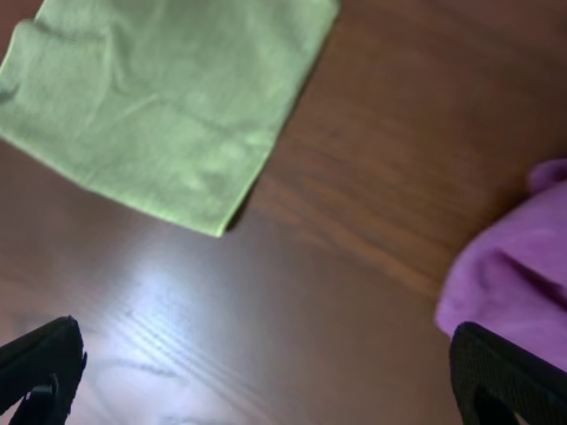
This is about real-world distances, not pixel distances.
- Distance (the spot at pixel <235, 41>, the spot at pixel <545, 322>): 34.6 centimetres.
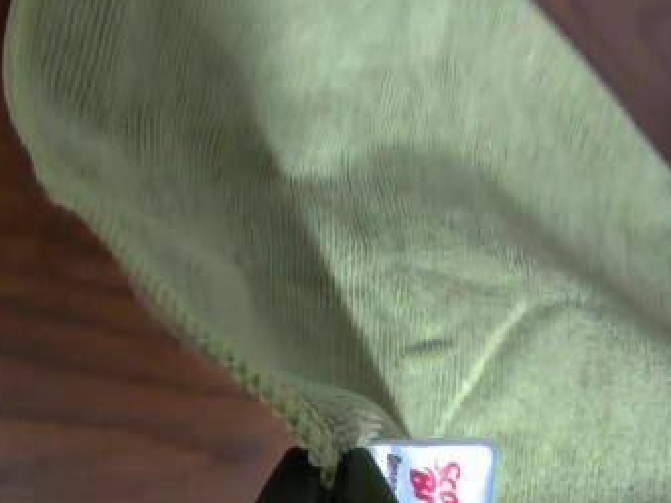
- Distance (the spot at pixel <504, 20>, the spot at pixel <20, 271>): 21.9 centimetres.
